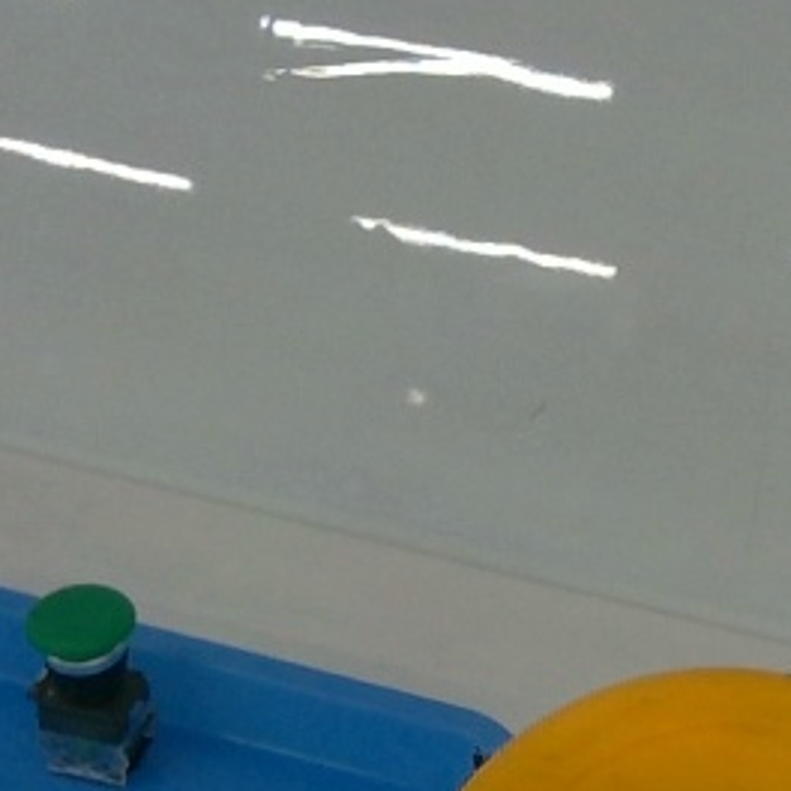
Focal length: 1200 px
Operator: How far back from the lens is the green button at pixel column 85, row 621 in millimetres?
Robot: 431 mm
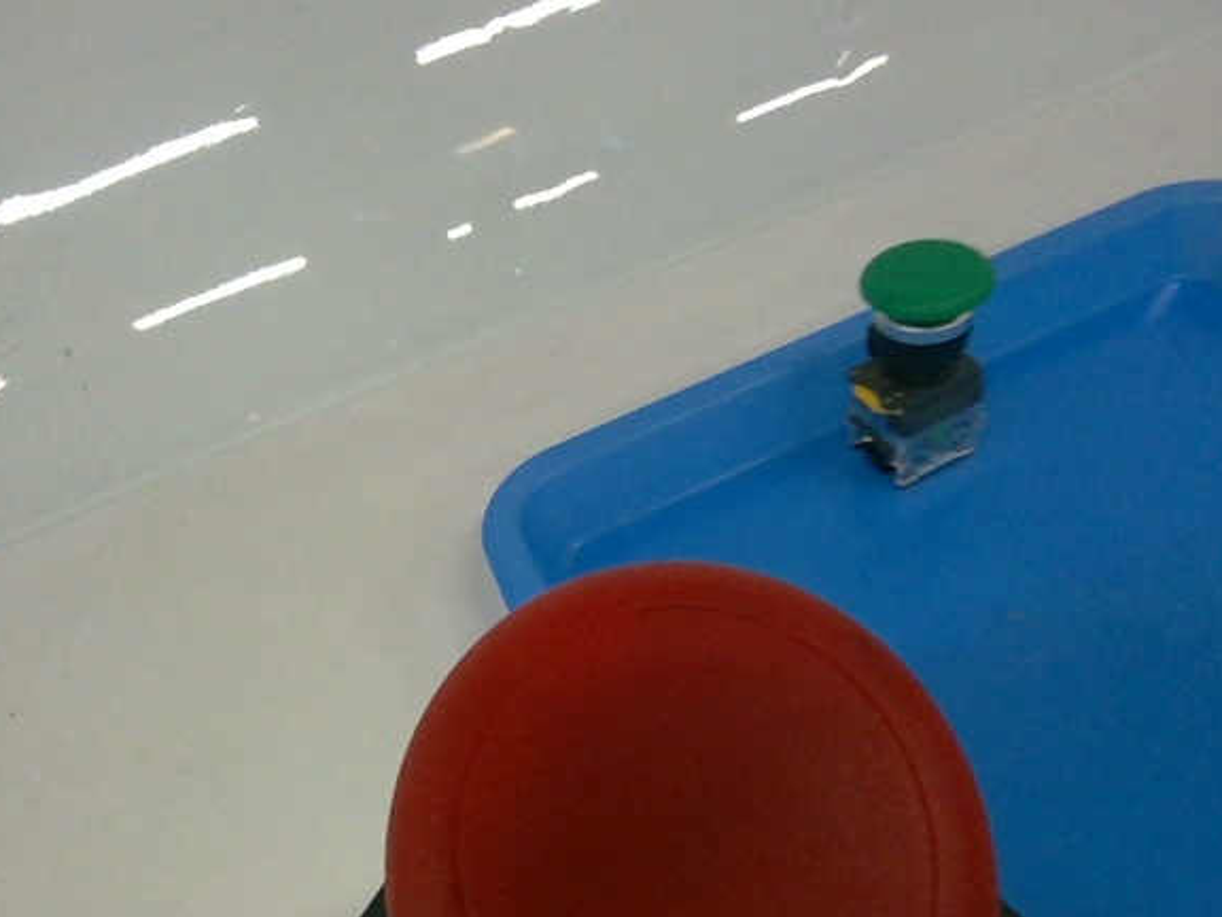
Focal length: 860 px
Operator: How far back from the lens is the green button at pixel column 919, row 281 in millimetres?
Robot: 257 mm
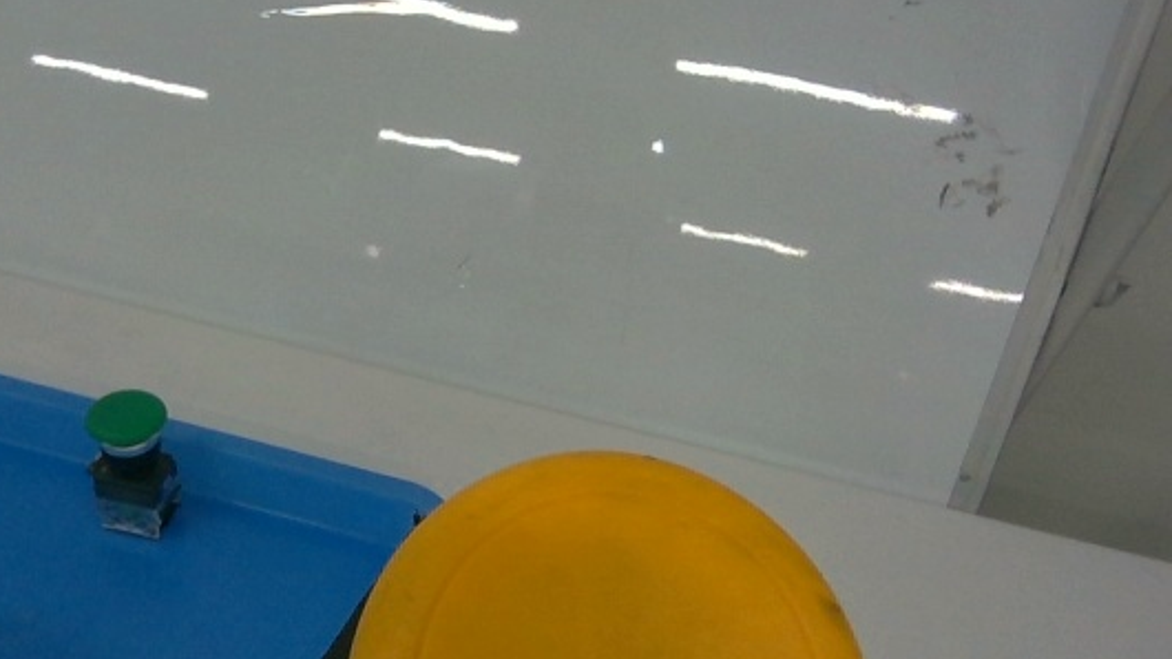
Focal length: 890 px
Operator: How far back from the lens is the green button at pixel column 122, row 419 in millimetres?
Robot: 430 mm
